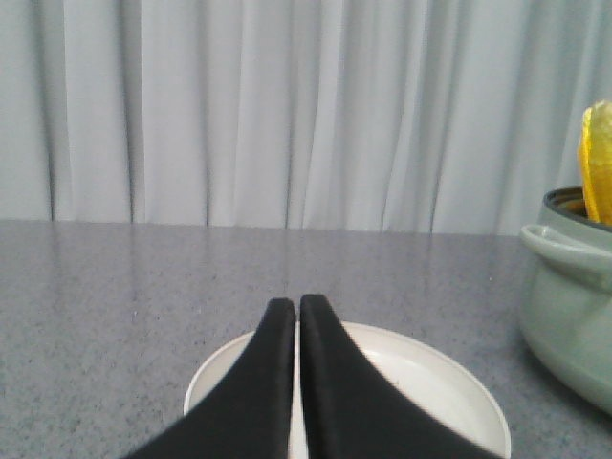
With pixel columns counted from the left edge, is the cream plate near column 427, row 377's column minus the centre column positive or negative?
positive

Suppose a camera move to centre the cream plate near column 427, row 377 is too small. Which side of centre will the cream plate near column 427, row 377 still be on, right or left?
right

